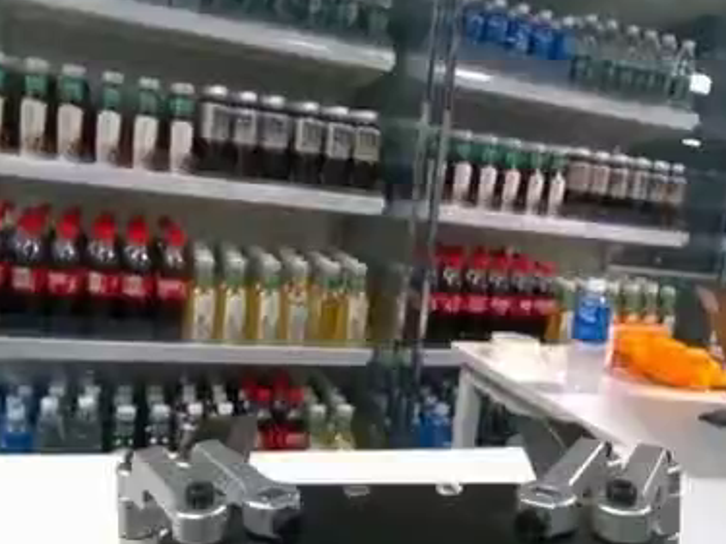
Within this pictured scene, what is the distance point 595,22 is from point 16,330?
64.67 inches

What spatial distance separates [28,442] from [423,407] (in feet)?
3.03

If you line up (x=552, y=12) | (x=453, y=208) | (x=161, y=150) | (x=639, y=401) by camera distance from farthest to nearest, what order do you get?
(x=552, y=12)
(x=453, y=208)
(x=161, y=150)
(x=639, y=401)

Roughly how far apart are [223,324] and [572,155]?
103.0 cm

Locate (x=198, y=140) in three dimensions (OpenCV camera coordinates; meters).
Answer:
(-0.360, -0.288, 1.392)

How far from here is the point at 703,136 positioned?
1.89m

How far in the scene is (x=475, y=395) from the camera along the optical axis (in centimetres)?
143.9

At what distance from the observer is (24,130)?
1.26 m

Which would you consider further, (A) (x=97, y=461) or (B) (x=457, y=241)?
(B) (x=457, y=241)

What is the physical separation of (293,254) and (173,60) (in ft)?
1.87

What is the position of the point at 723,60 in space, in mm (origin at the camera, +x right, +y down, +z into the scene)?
(1054, -618, 1871)

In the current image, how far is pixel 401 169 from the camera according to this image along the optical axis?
1.48 meters

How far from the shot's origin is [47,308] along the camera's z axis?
1307 millimetres

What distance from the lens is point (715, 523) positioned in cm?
69.5

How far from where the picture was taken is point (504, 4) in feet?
5.47

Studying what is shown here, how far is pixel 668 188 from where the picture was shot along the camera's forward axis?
1873 mm

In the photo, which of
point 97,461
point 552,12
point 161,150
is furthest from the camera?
point 552,12

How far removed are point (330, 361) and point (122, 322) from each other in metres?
0.47

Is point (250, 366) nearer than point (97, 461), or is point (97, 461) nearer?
point (97, 461)

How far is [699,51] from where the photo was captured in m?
1.91

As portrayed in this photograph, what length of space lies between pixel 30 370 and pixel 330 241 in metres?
0.82

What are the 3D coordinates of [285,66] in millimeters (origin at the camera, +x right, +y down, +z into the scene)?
(-193, -511, 1585)
